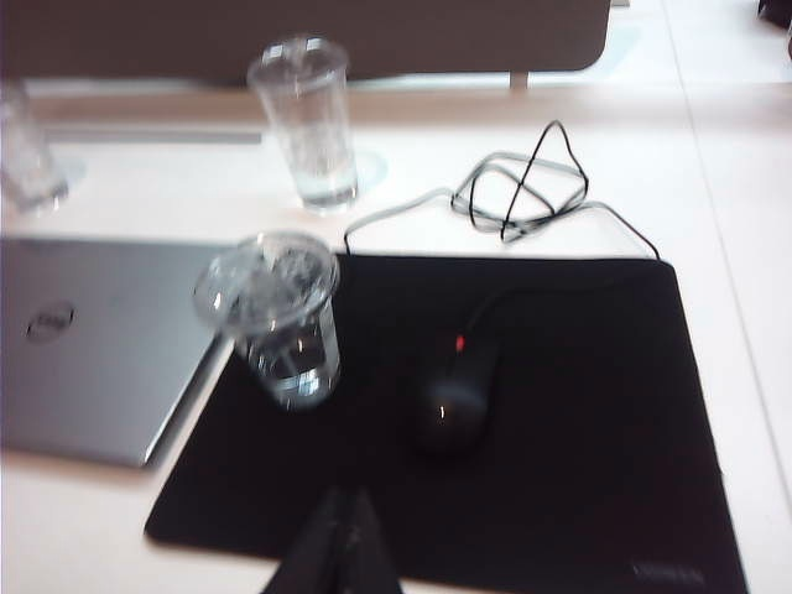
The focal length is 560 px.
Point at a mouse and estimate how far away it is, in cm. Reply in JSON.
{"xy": [452, 395], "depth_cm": 38.2}
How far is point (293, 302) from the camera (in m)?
0.35
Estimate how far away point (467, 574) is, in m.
0.33
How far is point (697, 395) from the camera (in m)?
0.39
